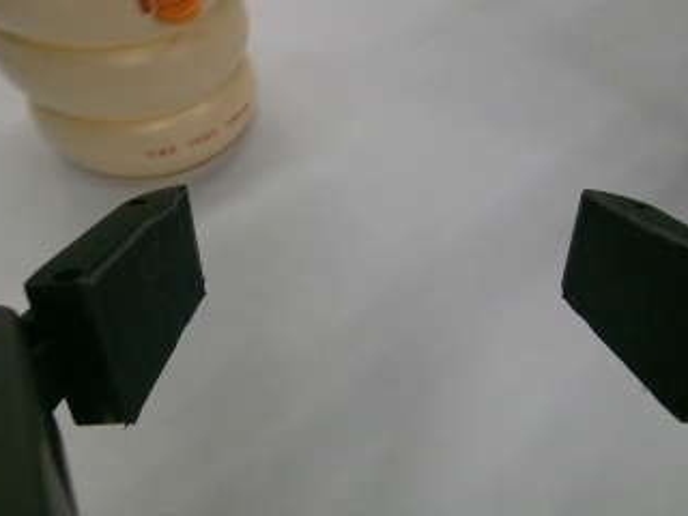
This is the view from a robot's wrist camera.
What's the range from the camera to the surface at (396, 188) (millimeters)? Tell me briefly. Its depth is about 224 mm.
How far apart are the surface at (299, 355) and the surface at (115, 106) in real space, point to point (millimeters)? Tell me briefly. ~119 mm
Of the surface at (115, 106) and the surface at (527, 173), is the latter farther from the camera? yep
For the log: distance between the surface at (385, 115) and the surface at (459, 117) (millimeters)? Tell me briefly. About 41 mm.
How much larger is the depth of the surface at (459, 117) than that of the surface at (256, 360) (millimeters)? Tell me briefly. By about 82 mm.
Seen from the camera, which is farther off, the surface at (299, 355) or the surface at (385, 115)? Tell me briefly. That's the surface at (385, 115).
